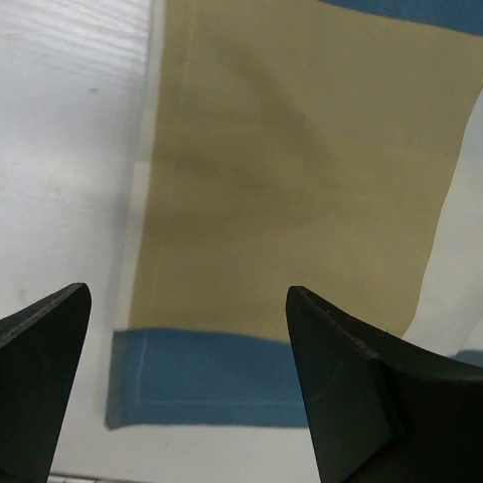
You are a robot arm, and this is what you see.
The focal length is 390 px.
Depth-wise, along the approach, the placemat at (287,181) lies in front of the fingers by 10 centimeters.
